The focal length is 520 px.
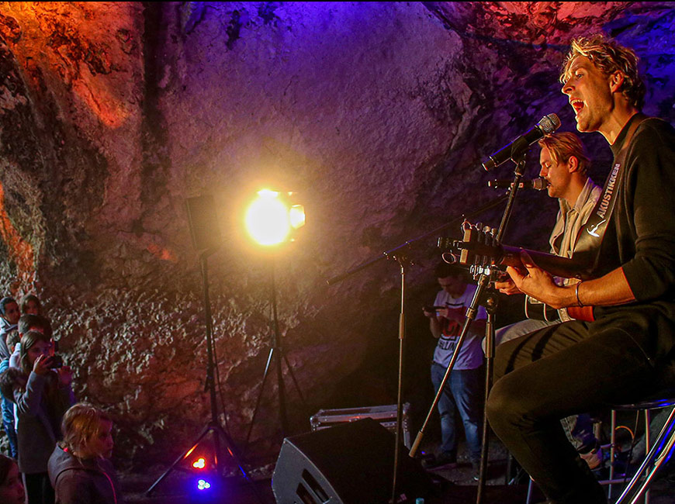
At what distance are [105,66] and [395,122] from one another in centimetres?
238

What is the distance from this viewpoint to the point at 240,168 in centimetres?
452

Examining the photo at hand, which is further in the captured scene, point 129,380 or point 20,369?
point 129,380

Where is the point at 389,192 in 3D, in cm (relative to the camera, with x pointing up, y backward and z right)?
(52, -458, 45)

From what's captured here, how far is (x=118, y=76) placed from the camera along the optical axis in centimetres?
423

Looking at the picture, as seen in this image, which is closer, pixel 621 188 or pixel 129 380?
pixel 621 188

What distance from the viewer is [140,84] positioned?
14.1 feet

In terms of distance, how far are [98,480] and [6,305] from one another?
8.91ft

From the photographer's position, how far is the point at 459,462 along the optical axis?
16.1ft

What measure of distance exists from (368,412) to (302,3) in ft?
11.7

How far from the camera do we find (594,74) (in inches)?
78.9

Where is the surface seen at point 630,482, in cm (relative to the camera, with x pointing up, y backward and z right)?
(-82, -185, 103)

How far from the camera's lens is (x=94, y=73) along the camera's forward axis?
420 centimetres

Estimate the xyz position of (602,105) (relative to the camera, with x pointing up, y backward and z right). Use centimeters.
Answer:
(56, -200, 101)

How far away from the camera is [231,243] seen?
4.75 m

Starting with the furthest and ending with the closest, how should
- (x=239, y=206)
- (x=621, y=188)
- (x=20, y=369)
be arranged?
1. (x=239, y=206)
2. (x=20, y=369)
3. (x=621, y=188)

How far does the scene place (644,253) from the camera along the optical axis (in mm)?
1695

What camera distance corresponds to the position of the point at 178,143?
4449 mm

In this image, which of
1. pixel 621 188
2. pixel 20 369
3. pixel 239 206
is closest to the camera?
pixel 621 188

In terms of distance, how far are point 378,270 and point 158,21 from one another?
2.89 metres

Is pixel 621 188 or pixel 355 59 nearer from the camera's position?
pixel 621 188

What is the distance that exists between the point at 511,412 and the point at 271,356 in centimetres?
301

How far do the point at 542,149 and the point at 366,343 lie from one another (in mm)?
2936
